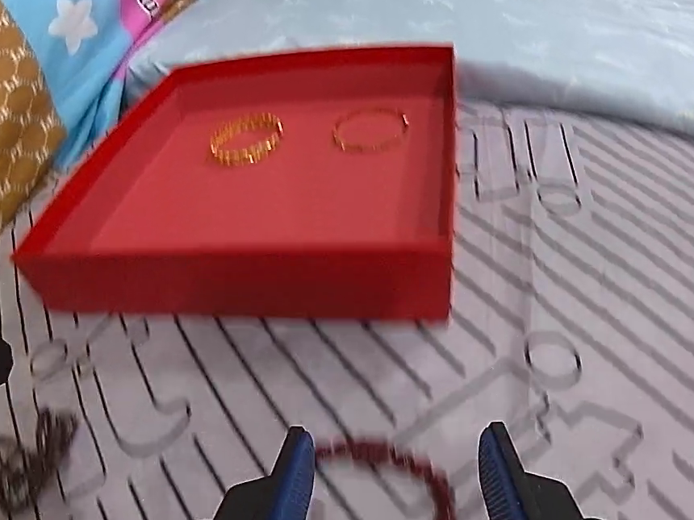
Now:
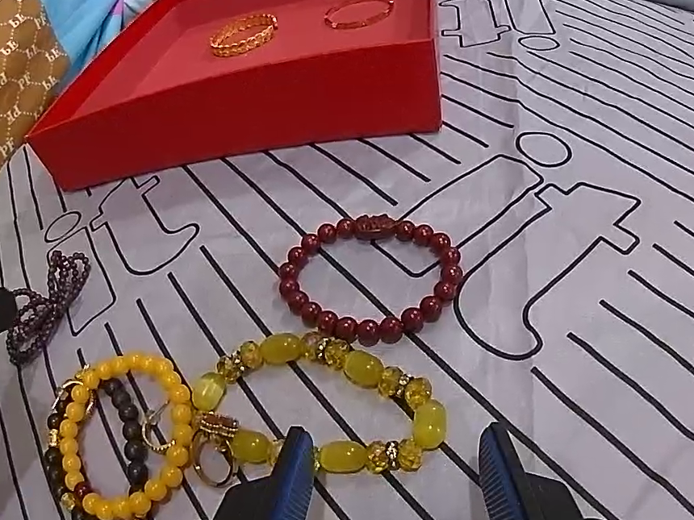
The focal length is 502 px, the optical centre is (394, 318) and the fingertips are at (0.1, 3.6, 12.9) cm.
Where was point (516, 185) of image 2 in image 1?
[520, 405]
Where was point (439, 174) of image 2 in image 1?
[442, 388]
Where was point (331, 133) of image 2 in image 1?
[333, 317]
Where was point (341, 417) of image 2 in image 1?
out of view
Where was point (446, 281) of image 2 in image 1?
out of view
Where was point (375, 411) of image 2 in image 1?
out of view
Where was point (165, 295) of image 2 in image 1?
[157, 484]
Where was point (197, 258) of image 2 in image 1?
[189, 448]
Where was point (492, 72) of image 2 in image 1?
[507, 241]
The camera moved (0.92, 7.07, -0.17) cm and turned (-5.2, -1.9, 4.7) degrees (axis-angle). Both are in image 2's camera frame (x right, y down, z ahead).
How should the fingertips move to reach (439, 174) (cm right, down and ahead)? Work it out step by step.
Match in image 1: (442, 388)
Lens distortion: small
Without the rotation = (442, 388) rotated by (5.2, 1.9, -4.7) degrees = (462, 337)
Shift in y = 337 - 174 = 163 px
Pixels from centre = 337 - 318 = 19 px
Depth = (focal length × move down - pixels from centre × move ahead) / shift = (502 × 7.07 - 19 × (-0.17)) / 163 = (3549.14 - (-3.23)) / 163 = 3552.37 / 163 = 21.8 cm
Right of the camera ≈ 2.0 cm
Down from the camera ≈ -6.5 cm
From the fingertips = (right, down, depth) - fingertips = (2.0, -6.5, 21.8) - (0.1, 3.6, 12.9) = (1.9, -10.1, 8.9) cm
Between the fingers? no
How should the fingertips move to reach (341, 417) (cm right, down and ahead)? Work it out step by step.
Match in image 1: out of view, so can't triangulate
Depth ≈ 15.8 cm
Right of the camera = (x - centre x) × depth / focal length = (341 - 394) × 15.8 / 502 = -1.7 cm
Down from the camera = (y - centre y) × depth / focal length = (417 - 318) × 15.8 / 502 = 3.1 cm
From the fingertips = (right, down, depth) - fingertips = (-1.7, 3.1, 15.8) - (0.1, 3.6, 12.9) = (-1.8, -0.5, 2.9) cm
Between the fingers? no
